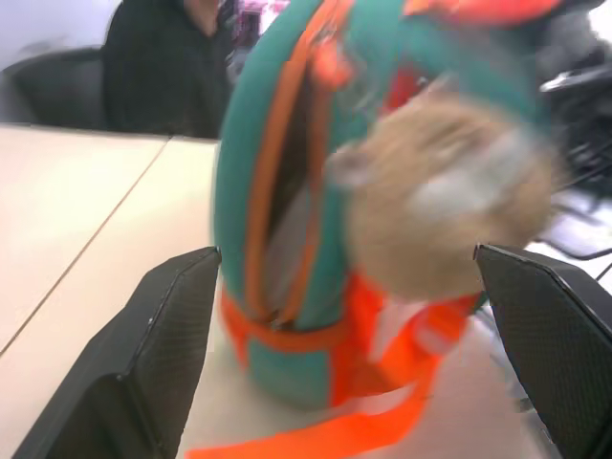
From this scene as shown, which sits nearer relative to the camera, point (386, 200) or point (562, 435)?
point (562, 435)

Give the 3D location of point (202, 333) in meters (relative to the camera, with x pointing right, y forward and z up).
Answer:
(-0.024, 0.086, -0.023)

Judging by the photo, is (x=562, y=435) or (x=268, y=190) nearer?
(x=562, y=435)

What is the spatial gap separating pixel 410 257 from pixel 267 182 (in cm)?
7.0

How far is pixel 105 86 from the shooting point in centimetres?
84.5

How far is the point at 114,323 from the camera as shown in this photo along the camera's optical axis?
2.51 inches

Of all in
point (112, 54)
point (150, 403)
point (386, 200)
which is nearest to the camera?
point (150, 403)

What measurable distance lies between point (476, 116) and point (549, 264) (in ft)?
0.204

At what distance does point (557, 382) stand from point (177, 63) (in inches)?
36.92

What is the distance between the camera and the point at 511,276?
86mm

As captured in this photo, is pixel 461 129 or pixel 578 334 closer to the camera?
pixel 578 334

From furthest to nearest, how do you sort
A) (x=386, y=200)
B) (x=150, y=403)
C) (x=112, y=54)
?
1. (x=112, y=54)
2. (x=386, y=200)
3. (x=150, y=403)

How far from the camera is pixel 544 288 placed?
7.4cm

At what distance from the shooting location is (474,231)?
0.111 m

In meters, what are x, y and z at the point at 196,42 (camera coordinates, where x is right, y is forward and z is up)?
(-0.246, 0.840, 0.424)

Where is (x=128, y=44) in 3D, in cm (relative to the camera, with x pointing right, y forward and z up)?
(-39.3, 82.5, 41.4)

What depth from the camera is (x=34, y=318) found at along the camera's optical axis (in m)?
0.306

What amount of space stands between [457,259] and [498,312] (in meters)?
0.022

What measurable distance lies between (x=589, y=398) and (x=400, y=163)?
7.6cm

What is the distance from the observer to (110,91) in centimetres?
84.9

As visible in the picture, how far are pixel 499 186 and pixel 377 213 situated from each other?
40 millimetres

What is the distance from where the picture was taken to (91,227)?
41.0 cm

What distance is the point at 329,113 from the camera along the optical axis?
0.136 metres
